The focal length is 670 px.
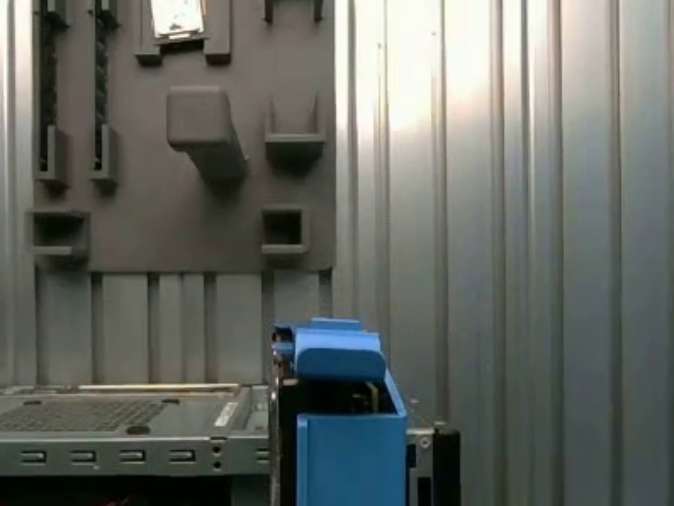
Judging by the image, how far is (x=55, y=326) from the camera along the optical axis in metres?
0.450

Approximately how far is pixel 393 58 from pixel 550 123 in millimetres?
117

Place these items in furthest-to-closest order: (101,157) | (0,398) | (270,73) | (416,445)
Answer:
1. (270,73)
2. (101,157)
3. (0,398)
4. (416,445)

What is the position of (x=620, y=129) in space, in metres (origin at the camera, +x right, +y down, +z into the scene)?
(0.194, -0.084, 0.485)

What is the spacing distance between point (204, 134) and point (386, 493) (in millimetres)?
236

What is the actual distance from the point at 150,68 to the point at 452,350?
11.13 inches

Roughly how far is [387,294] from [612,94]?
207 mm

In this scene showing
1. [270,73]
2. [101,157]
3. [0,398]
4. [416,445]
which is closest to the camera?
[416,445]

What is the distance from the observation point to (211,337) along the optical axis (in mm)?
458

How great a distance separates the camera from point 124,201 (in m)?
0.452

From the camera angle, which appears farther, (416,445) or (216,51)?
(216,51)

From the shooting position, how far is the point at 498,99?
18.94 inches

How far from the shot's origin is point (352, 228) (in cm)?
46.8

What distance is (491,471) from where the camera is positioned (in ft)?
1.519

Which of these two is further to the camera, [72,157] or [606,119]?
[606,119]

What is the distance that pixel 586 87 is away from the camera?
48.5cm

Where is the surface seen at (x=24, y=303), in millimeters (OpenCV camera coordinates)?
(-218, 35, 450)

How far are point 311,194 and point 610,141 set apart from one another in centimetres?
20.9

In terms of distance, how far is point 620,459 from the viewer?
1.540 feet

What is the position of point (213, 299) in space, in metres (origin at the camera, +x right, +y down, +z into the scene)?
(-0.086, 0.033, 0.460)

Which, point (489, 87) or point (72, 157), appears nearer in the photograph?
point (72, 157)

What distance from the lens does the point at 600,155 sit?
1.584 ft

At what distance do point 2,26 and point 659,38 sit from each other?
0.456 m
